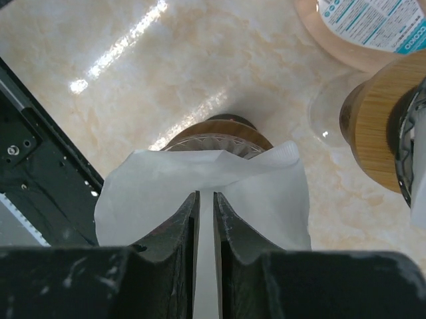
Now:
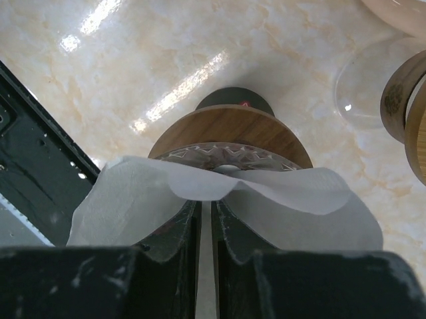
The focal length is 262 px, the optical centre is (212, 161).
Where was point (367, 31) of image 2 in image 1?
[330, 68]
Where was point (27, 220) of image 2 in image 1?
[41, 236]
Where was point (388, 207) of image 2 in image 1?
[365, 215]
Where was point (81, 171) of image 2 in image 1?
[94, 189]
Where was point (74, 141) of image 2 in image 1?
[89, 163]
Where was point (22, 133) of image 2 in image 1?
[45, 156]
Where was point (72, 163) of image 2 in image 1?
[86, 182]
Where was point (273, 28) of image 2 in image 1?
[255, 67]
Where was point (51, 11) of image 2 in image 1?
[79, 57]
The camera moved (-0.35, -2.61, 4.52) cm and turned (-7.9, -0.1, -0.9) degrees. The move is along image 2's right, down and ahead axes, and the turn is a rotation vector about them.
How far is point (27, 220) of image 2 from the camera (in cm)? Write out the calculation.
In image 1: (41, 236)
Lens distortion: small
Without the rotation = (41, 236) rotated by (7.9, 0.1, 0.9) degrees = (46, 196)
Parallax in y = 196 − 220 = -24 px
Pixels from centre = 196 − 161 = 35 px
Depth = (focal length × move down − pixels from centre × move ahead) ÷ parallax = (262 × (-2.61) − 35 × 4.52) ÷ (-24) = (-683.82 − 158.2) ÷ (-24) = -842.02 ÷ (-24) = 35.1 cm
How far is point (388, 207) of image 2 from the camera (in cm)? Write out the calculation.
In image 1: (365, 215)
Lens distortion: small
Without the rotation = (365, 215) rotated by (7.9, 0.1, 0.9) degrees = (362, 181)
Parallax in x = 362 − 388 = -26 px
Pixels from centre = 362 − 212 = 150 px
Depth = (focal length × move right − pixels from centre × move ahead) ÷ parallax = (262 × (-0.35) − 150 × 4.52) ÷ (-26) = (-91.7 − 678) ÷ (-26) = -769.7 ÷ (-26) = 29.6 cm
